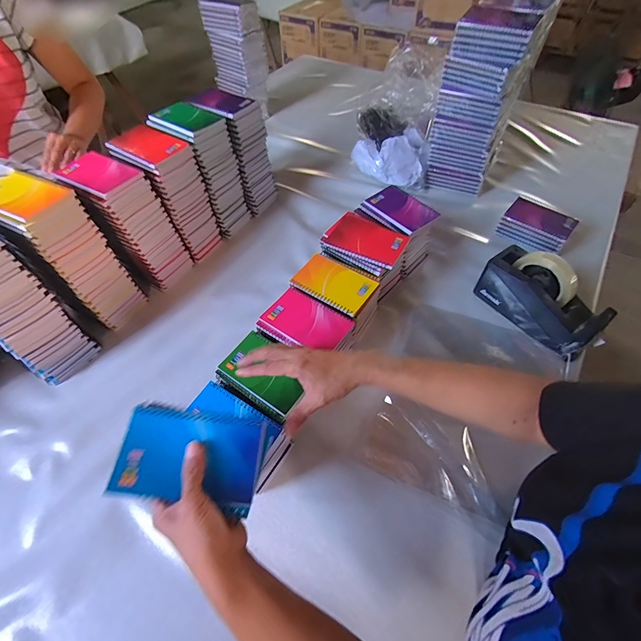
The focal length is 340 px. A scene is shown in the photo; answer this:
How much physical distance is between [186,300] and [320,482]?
0.431 m

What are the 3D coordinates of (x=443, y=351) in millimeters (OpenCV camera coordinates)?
(212, 54, 576)

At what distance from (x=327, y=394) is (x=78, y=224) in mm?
466

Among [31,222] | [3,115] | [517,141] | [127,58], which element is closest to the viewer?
[31,222]

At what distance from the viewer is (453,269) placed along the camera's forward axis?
2.320ft

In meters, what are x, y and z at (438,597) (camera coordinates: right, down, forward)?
(0.141, 0.332, 0.402)

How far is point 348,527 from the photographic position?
0.452 meters

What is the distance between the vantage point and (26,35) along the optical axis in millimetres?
727

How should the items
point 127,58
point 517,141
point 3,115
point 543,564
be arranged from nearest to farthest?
1. point 543,564
2. point 3,115
3. point 517,141
4. point 127,58

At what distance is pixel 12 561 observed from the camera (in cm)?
43.2

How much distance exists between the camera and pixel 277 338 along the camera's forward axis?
52.5cm

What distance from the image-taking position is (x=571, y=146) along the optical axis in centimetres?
96.1

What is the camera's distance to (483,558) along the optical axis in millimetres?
422

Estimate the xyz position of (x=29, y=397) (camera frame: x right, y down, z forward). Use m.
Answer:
(-0.484, 0.128, 0.558)

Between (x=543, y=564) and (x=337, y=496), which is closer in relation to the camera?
(x=543, y=564)

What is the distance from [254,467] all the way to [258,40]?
106.0cm

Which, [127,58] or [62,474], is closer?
[62,474]

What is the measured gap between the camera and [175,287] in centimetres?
69.4

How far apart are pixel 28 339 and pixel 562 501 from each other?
0.681 metres

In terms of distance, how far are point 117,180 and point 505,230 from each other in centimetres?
75.3

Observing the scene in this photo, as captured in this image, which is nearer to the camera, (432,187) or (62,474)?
(62,474)

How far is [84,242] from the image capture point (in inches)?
21.13

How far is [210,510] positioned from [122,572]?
238 millimetres
